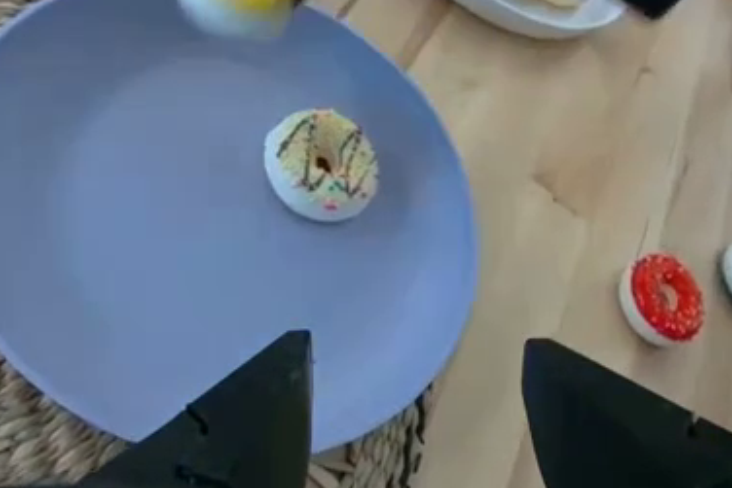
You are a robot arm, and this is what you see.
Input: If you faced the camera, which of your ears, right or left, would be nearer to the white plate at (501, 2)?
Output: left
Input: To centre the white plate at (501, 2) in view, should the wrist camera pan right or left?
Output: right
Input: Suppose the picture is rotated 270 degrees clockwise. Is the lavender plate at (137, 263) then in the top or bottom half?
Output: bottom
